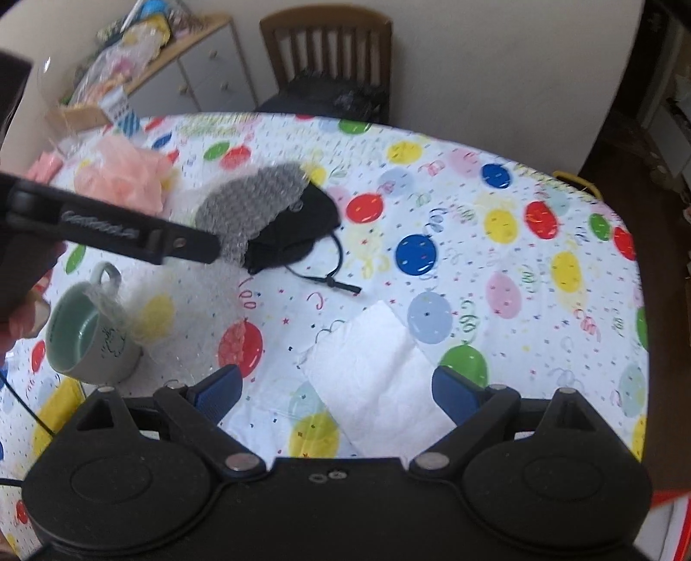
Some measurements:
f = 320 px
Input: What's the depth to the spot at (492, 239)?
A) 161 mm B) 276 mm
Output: B
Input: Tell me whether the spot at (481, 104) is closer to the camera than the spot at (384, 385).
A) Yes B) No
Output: B
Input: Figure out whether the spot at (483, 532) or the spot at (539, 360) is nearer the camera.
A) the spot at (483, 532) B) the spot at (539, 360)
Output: A
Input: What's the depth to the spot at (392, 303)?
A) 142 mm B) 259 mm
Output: B
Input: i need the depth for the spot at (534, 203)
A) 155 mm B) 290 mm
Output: B
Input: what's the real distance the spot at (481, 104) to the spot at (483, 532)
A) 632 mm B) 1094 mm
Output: B
